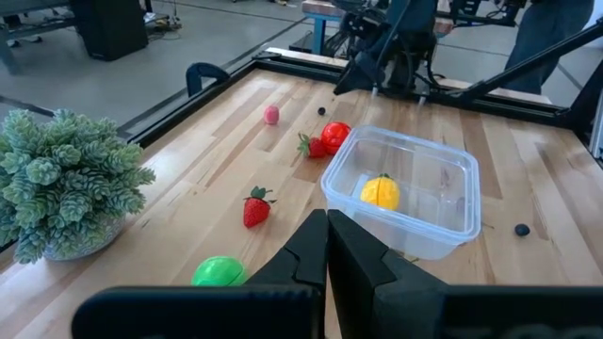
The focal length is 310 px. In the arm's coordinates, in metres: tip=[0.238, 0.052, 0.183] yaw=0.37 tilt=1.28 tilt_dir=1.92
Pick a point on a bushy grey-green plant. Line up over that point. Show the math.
Bushy grey-green plant: at (61, 179)
Where the gripper would land: below the image
Offset right in the image ≈ -0.208 m
Offset up in the image ≈ 0.121 m
Image right, in the arm's axes = (cos(yaw), sin(yaw)) = (cos(0.37), sin(0.37)) = (0.932, 0.362)
Image up, in the arm's axes = (-sin(yaw), cos(yaw)) = (-0.362, 0.932)
Move = offset right * image right + offset up * image up = -0.208 * (0.932, 0.362) + 0.121 * (-0.362, 0.932) = (-0.238, 0.037) m
New position = tip + move = (0.238, 0.052) + (-0.238, 0.037) = (0.000, 0.089) m
Distance to move = sqrt((-0.238)^2 + 0.037^2) = 0.241 m
Lined up already (within 0.02 m)? 0.241 >= 0.02, so no
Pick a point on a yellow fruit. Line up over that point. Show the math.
Yellow fruit: at (381, 191)
Where the gripper would land: below the image
Offset right in the image ≈ 0.093 m
Offset up in the image ≈ 0.207 m
Image right, in the arm's axes = (cos(yaw), sin(yaw)) = (cos(0.37), sin(0.37)) = (0.932, 0.362)
Image up, in the arm's axes = (-sin(yaw), cos(yaw)) = (-0.362, 0.932)
Move = offset right * image right + offset up * image up = 0.093 * (0.932, 0.362) + 0.207 * (-0.362, 0.932) = (0.012, 0.227) m
New position = tip + move = (0.238, 0.052) + (0.012, 0.227) = (0.250, 0.279) m
Distance to move = sqrt(0.012^2 + 0.227^2) = 0.227 m
Lined up already (within 0.02 m)? 0.227 >= 0.02, so no
